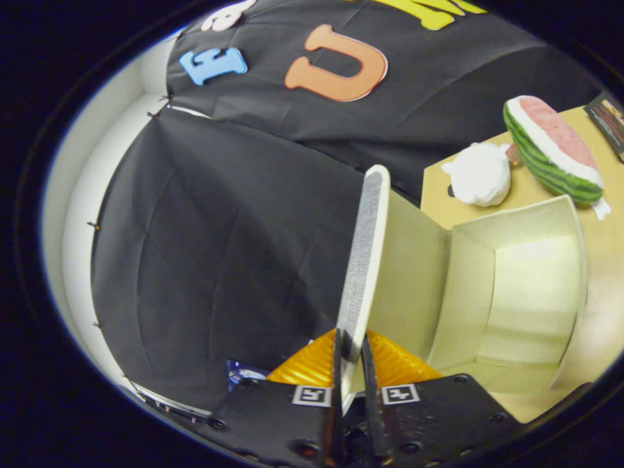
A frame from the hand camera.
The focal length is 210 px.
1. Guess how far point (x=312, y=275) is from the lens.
Maybe 89.8 cm.
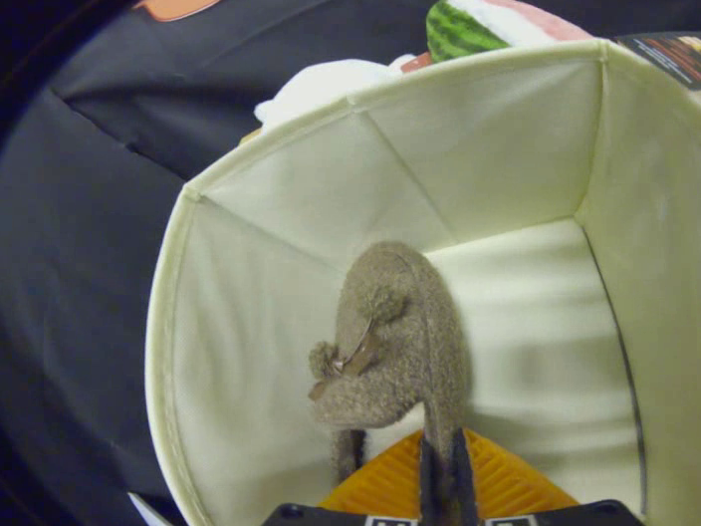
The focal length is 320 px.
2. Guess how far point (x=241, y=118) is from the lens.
Maybe 58.3 cm.
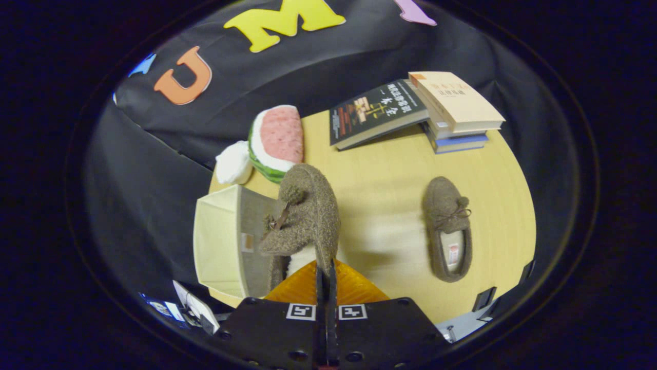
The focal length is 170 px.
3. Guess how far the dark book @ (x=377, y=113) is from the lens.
Maybe 36.1 cm.
